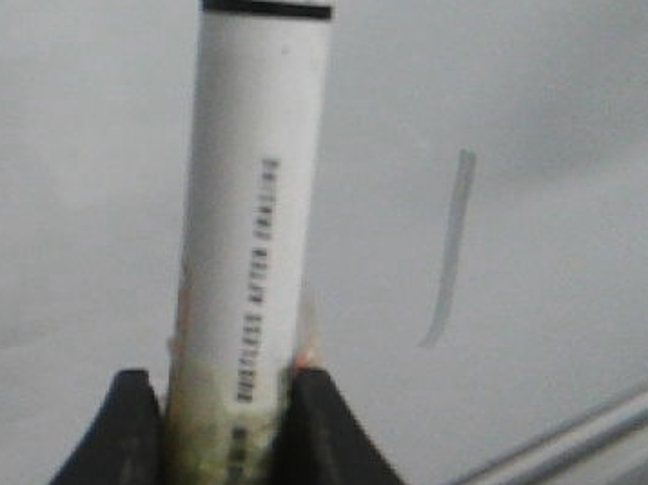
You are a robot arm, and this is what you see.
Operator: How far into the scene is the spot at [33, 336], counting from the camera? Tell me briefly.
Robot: Close to 19.4 cm.
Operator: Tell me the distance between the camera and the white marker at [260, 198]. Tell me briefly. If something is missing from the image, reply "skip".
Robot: That's 9.5 cm.
